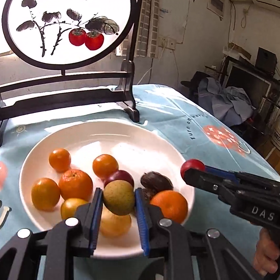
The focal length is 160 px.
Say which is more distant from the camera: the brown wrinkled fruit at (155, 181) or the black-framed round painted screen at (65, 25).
Seen from the camera, of the brown wrinkled fruit at (155, 181) and the black-framed round painted screen at (65, 25) the further one is the black-framed round painted screen.
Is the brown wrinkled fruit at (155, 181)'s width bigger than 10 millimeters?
yes
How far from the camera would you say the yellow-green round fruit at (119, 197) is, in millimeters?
The distance from the camera to the yellow-green round fruit at (119, 197) is 112 millimeters.
